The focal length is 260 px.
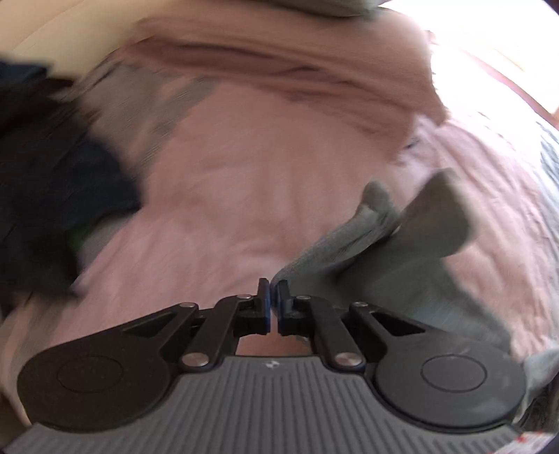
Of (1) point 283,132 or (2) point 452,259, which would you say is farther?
(1) point 283,132

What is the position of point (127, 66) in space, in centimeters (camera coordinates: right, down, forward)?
(-35.8, -38.5, 48.3)

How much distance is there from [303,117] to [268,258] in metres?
0.259

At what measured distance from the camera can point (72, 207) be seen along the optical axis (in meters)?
0.282

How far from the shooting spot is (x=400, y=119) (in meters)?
0.398

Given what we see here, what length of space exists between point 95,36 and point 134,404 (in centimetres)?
79.9

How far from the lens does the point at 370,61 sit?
1.198 ft

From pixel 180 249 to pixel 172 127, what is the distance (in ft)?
0.712

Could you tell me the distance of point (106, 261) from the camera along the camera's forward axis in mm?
296

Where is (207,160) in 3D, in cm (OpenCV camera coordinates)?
(-9.9, -9.4, 38.1)

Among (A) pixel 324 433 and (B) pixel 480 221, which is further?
(B) pixel 480 221

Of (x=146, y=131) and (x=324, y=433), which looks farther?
(x=146, y=131)

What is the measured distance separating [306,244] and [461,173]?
347 mm

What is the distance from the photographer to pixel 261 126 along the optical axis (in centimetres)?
41.6

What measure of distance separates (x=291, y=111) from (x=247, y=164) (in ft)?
0.474

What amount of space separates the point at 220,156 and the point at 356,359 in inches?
14.46

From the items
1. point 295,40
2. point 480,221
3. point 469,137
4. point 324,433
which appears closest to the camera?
point 324,433

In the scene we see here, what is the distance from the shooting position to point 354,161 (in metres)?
0.389

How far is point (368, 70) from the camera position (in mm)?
376

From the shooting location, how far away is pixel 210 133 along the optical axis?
15.77 inches

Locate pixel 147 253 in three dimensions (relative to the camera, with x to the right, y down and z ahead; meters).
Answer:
(-0.166, 0.041, 0.316)

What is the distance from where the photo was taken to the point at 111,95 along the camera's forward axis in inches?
17.49

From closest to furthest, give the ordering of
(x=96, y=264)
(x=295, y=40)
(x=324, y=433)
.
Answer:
(x=324, y=433) → (x=96, y=264) → (x=295, y=40)
